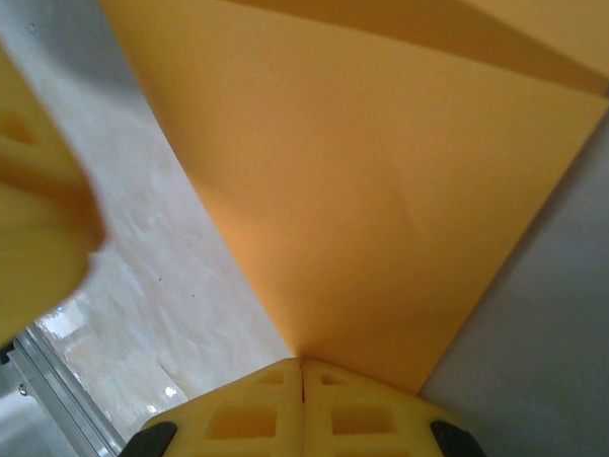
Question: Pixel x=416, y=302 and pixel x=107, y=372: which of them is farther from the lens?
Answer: Pixel x=107, y=372.

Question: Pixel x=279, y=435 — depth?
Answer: 0.060 meters.

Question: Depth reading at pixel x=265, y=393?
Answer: 0.073 meters.

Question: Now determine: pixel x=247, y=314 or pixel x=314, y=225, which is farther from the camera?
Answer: Pixel x=247, y=314.

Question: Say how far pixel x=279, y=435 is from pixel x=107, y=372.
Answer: 0.151 meters.

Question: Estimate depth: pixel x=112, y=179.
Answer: 0.124 meters.

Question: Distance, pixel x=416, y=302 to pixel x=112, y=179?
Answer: 0.102 meters.

